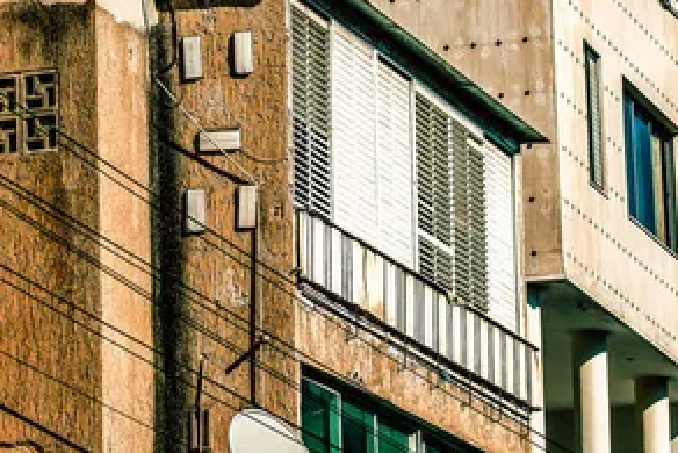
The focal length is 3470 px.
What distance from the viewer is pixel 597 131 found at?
4429 centimetres

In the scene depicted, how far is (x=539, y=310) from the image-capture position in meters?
42.9

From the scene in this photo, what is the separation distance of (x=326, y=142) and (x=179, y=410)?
318cm

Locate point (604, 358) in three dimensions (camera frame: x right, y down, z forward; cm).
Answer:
(343, 171, 4475)

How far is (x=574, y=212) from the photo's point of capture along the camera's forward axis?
42.6 m

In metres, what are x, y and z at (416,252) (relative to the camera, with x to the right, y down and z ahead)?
(0.84, 0.27, 37.31)

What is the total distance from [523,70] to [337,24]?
7336mm

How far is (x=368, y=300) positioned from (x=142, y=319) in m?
2.70

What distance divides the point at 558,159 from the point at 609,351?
480 centimetres

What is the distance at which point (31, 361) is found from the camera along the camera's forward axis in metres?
33.4

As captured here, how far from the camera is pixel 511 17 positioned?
140 ft

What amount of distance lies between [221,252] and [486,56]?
9381 mm

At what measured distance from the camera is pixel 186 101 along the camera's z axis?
34700 mm

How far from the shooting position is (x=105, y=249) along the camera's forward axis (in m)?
33.5

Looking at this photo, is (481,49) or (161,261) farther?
(481,49)

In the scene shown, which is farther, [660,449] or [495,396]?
[660,449]

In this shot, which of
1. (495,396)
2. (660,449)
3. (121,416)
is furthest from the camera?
(660,449)

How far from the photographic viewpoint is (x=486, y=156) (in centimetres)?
3993

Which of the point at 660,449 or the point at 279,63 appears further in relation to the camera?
the point at 660,449

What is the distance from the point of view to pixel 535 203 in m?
42.0

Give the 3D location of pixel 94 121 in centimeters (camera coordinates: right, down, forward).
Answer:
(-238, -101, 3376)

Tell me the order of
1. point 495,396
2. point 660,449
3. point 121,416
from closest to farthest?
point 121,416
point 495,396
point 660,449

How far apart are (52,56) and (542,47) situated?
32.6ft
